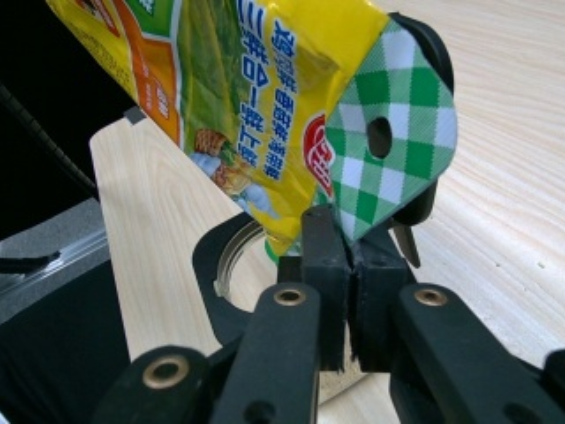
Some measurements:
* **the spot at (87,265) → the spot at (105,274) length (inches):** 36.7
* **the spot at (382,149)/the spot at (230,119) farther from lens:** spot at (230,119)
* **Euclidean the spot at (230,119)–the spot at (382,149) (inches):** 2.9
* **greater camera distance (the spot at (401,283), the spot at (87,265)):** spot at (87,265)
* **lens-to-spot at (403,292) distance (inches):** 2.9
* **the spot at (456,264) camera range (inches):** 9.1
